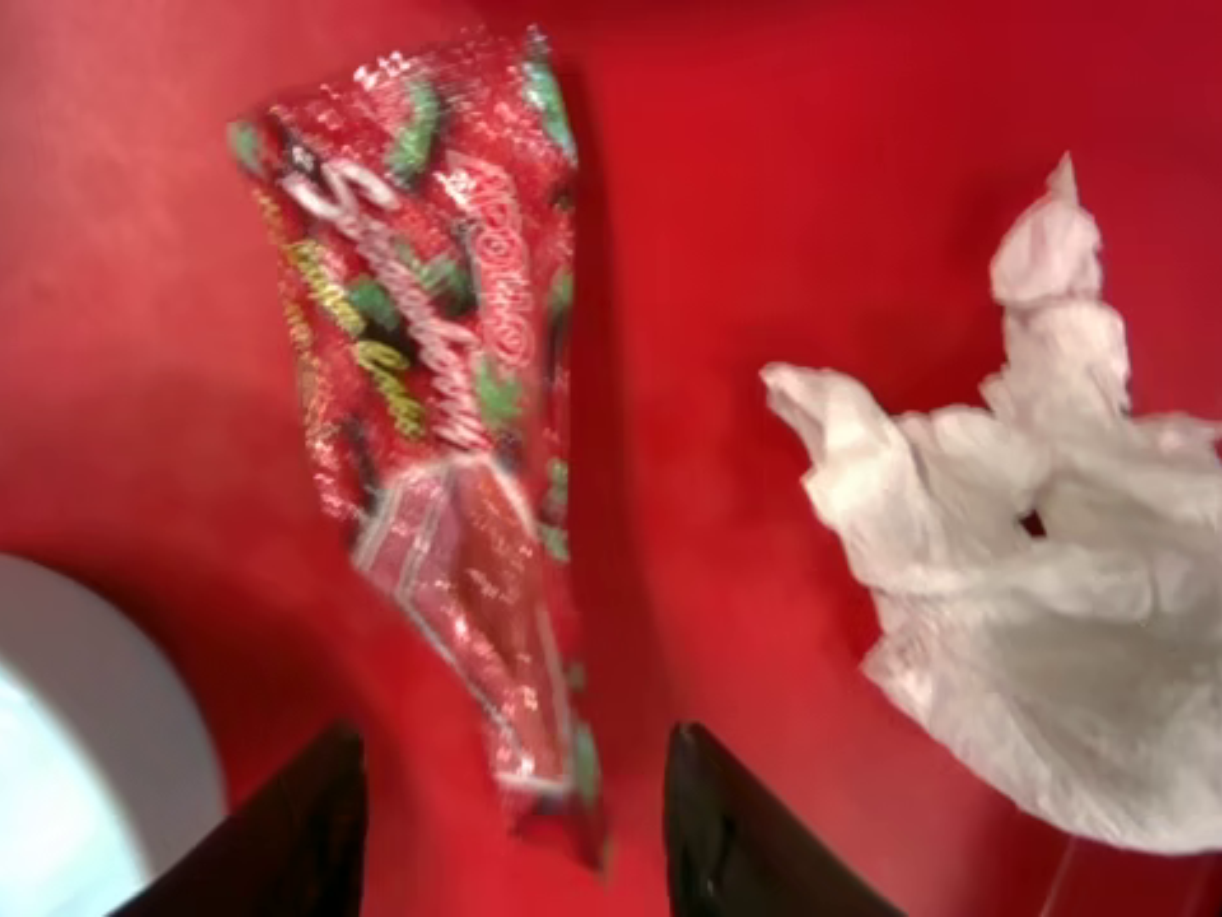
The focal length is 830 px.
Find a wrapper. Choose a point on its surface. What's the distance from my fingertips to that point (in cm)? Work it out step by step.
Where the fingertips would meet: pixel (512, 759), depth: about 9.5 cm
Wrapper: pixel (411, 161), depth: about 13.2 cm
Ahead = object depth - fingertip depth = 13.2 - 9.5 = 3.7 cm
Right of the fingertips: about -1.6 cm
Down from the fingertips: about -8.2 cm
Straight-line distance = sqrt(ahead^2 + right^2 + down^2) = sqrt(3.7^2 + (-1.6)^2 + (-8.2)^2) = 9.1 cm
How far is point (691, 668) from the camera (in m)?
0.148
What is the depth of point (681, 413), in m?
0.143
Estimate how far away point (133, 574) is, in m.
0.153
